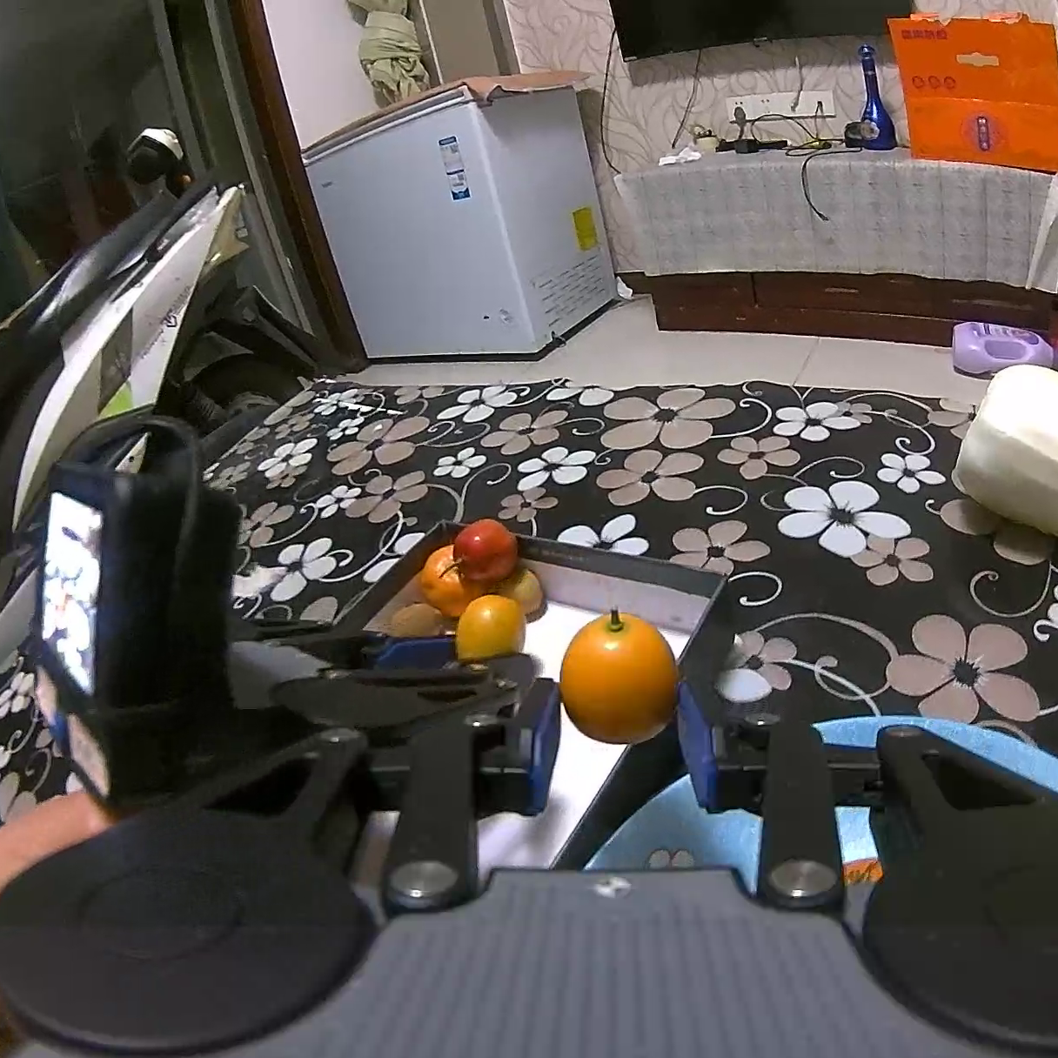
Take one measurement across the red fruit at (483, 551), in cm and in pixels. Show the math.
Actual span ~ 3.2 cm
Endpoints: (454, 551), (517, 551)
Span in pixels = 517 - 454 = 63 px
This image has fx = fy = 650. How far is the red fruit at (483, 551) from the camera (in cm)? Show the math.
Depth = focal length * actual span / span in pixels = 650 * 3.2 / 63 = 33.0 cm
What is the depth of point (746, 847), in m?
0.208
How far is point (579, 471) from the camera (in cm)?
45.9
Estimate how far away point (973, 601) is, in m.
0.287
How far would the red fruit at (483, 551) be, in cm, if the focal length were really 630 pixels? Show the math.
Depth = focal length * actual span / span in pixels = 630 * 3.2 / 63 = 32.0 cm
